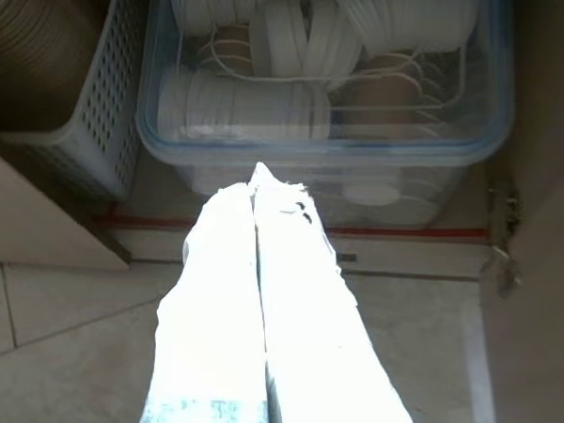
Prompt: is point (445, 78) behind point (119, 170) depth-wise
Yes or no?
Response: no

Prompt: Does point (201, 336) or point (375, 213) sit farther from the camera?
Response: point (375, 213)

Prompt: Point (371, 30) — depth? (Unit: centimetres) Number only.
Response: 55.8

